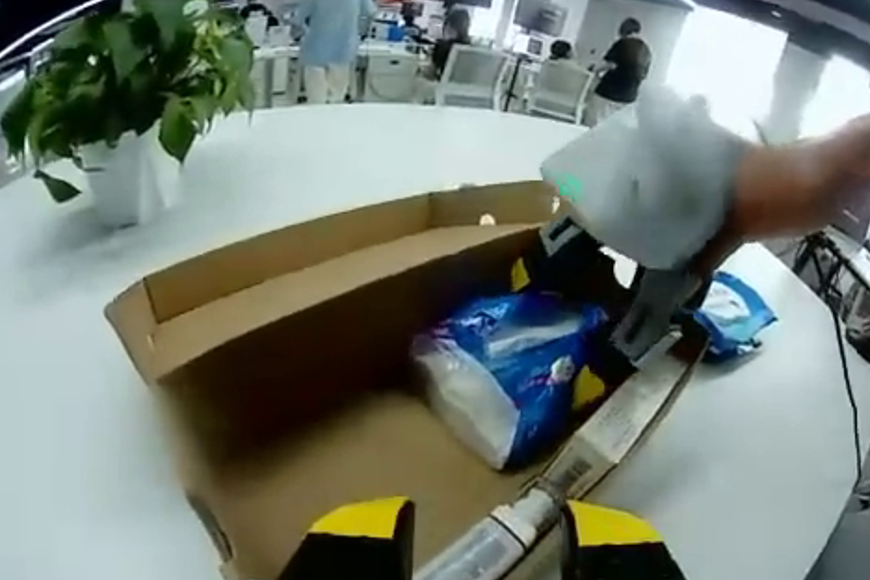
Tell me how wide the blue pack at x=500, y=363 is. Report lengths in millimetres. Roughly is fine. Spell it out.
One hundred eight millimetres
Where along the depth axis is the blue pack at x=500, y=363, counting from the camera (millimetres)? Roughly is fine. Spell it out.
Two hundred thirty-three millimetres
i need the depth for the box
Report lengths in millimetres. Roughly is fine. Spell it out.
One hundred sixty-eight millimetres
